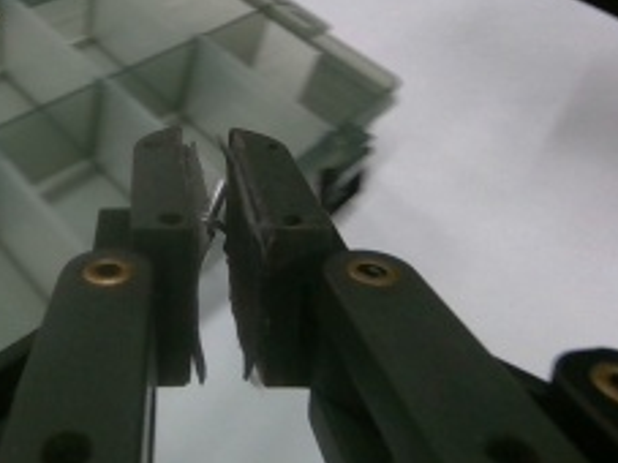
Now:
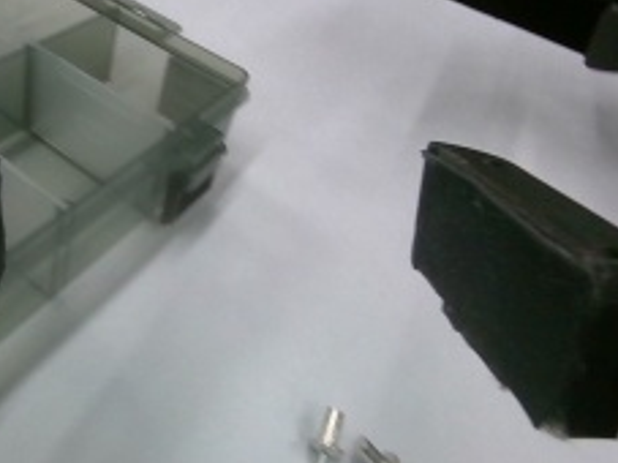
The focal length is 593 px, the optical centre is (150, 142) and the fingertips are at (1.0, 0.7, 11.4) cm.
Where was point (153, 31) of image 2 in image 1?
[303, 28]
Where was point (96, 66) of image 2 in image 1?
[244, 56]
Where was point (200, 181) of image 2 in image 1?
[347, 179]
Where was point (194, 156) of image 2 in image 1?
[345, 156]
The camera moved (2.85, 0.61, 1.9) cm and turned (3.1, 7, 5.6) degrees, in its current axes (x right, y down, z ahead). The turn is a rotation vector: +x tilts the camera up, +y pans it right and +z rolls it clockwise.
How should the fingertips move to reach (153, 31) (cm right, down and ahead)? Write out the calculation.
Same point in image 1: (303, 28)
Lens distortion: small
Corrected for the turn = (303, 28) rotated by (-3.1, -7, -5.6) degrees = (217, 53)
Disparity in x = 217 − 153 = 64 px
Pixels from centre = 217 − 150 = 67 px
Depth = (focal length × move right − pixels from centre × move ahead) / disparity = (593 × 2.85 − 67 × 1.9) / 64 = (1690.05 − 127.3) / 64 = 1562.75 / 64 = 24.4 cm
Right of the camera = (x − centre x) × depth / focal length = (153 − 150) × 24.4 / 593 = 0.1 cm
Down from the camera = (y − centre y) × depth / focal length = (31 − 142) × 24.4 / 593 = -4.6 cm
Offset = (right, down, depth) − fingertips = (0.1, -4.6, 24.4) − (1.0, 0.7, 11.4) = (-0.9, -5.3, 13.0) cm
If I closed now, would that point be between the fingertips? no
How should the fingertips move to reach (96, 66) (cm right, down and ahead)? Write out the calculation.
Same point in image 1: (244, 56)
Lens distortion: small
Corrected for the turn = (244, 56) rotated by (-3.1, -7, -5.6) degrees = (163, 84)
Disparity in x = 163 − 96 = 67 px
Pixels from centre = 163 − 150 = 13 px
Depth = (focal length × move right − pixels from centre × move ahead) / disparity = (593 × 2.85 − 13 × 1.9) / 67 = (1690.05 − 24.7) / 67 = 1665.35 / 67 = 24.9 cm
Right of the camera = (x − centre x) × depth / focal length = (96 − 150) × 24.9 / 593 = -2.3 cm
Down from the camera = (y − centre y) × depth / focal length = (66 − 142) × 24.9 / 593 = -3.2 cm
Offset = (right, down, depth) − fingertips = (-2.3, -3.2, 24.9) − (1.0, 0.7, 11.4) = (-3.3, -3.9, 13.5) cm
If I closed now, would that point be between the fingertips? no
